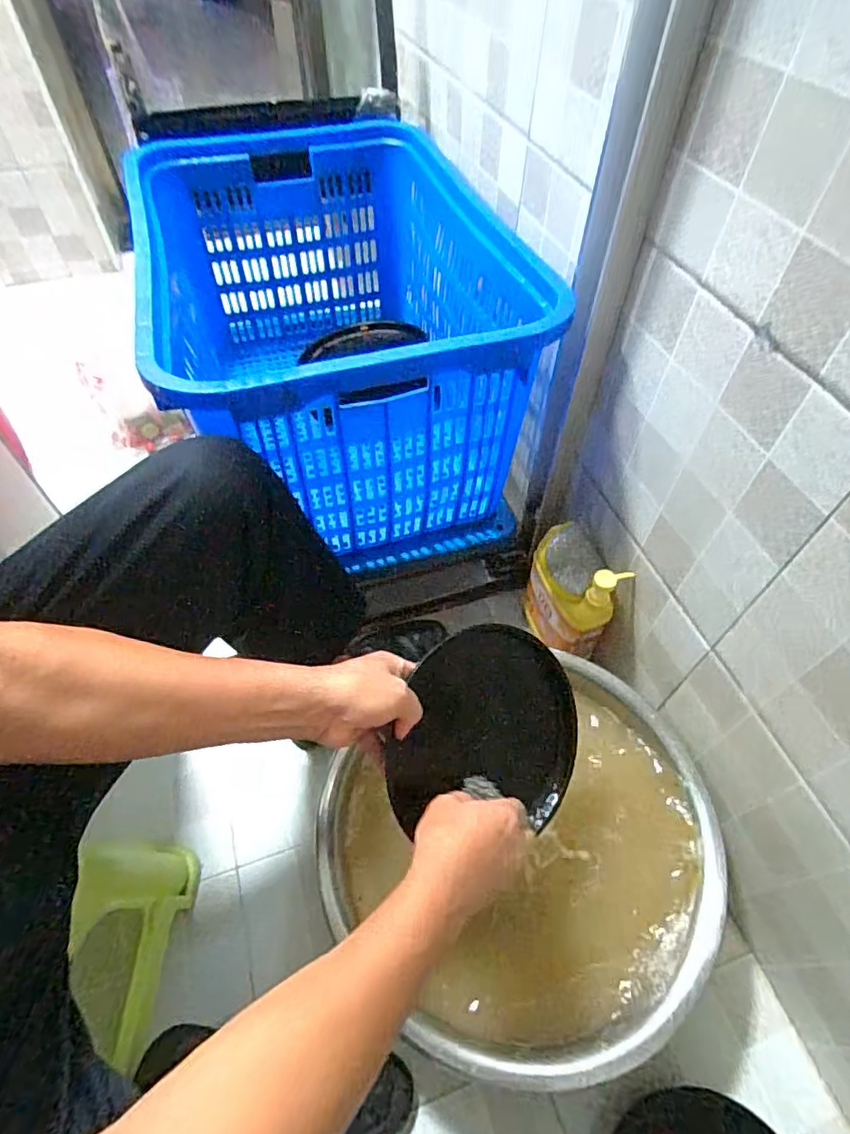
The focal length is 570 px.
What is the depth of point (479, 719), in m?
0.62
